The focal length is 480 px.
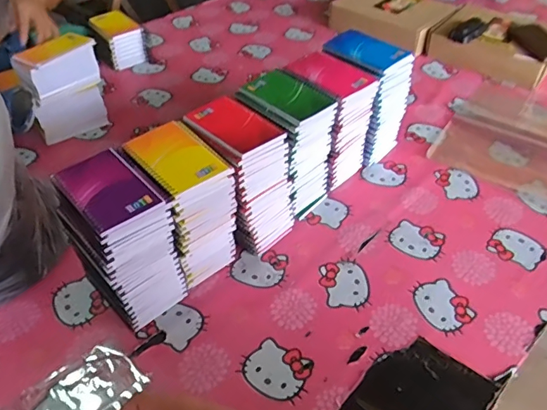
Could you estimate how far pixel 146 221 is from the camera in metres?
0.56

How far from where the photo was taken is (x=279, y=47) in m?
1.32

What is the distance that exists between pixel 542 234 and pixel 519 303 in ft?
0.56

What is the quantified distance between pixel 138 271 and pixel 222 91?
2.133 ft

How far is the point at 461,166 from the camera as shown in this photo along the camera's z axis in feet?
3.04

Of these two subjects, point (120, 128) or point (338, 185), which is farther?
point (120, 128)

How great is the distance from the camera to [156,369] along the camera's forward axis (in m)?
0.62

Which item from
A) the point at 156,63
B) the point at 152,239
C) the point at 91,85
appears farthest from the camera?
the point at 156,63

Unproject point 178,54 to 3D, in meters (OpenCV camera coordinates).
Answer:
(-0.249, -0.398, 1.268)

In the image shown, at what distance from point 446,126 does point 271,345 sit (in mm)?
635

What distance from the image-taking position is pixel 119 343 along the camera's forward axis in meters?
0.64

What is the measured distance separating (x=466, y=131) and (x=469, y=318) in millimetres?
470

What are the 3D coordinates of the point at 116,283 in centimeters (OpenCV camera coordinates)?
(-19.1, 9.5, 58.2)

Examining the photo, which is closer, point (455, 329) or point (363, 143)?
point (455, 329)

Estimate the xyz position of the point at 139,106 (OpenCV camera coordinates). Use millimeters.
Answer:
(-303, -223, 1087)

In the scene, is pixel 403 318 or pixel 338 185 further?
pixel 338 185

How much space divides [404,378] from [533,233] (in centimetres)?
36.9

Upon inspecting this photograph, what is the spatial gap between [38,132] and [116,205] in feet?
1.83

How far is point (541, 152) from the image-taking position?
983 millimetres

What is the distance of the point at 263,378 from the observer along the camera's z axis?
0.61 m

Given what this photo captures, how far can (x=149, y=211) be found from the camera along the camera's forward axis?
55.0 centimetres

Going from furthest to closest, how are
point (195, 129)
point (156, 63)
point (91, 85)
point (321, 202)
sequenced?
point (156, 63)
point (91, 85)
point (321, 202)
point (195, 129)

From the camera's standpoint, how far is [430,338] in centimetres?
66.0
